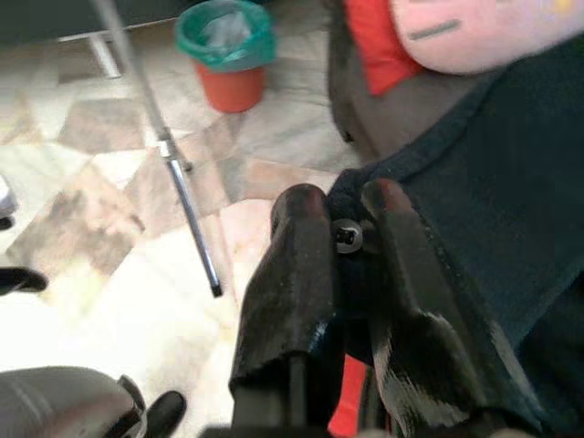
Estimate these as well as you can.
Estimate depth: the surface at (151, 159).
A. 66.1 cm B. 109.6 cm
B. 109.6 cm

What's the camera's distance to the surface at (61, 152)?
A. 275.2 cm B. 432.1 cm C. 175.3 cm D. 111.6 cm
D. 111.6 cm

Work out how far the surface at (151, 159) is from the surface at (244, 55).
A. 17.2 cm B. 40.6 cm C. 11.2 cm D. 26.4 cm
B. 40.6 cm

